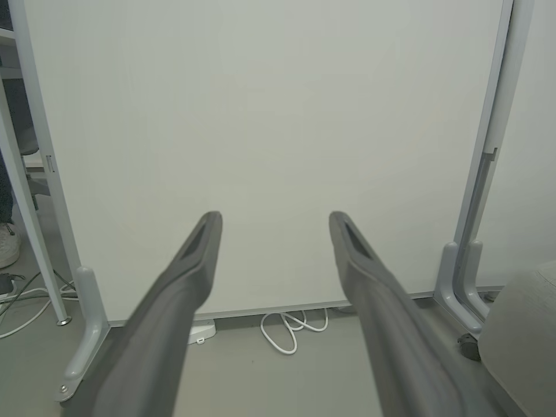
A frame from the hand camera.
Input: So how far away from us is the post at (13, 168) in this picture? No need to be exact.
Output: approx. 28 in
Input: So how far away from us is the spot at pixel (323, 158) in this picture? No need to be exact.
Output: approx. 26 in
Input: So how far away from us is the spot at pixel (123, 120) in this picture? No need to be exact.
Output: approx. 23 in
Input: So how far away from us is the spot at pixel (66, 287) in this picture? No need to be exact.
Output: approx. 37 in
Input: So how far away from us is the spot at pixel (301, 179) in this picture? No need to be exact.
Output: approx. 26 in
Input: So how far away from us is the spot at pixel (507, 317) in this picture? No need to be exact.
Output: approx. 20 in
